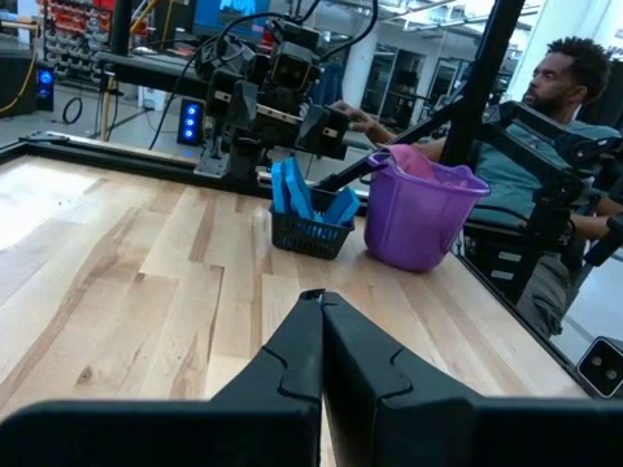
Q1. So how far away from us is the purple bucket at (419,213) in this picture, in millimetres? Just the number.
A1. 541

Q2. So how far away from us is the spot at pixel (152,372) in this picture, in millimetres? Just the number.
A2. 303

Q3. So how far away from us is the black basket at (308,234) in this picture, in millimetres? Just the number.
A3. 551

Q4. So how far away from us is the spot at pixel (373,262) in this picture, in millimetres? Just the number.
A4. 595

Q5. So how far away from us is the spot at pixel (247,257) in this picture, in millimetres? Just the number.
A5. 516

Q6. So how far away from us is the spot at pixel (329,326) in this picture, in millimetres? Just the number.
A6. 87

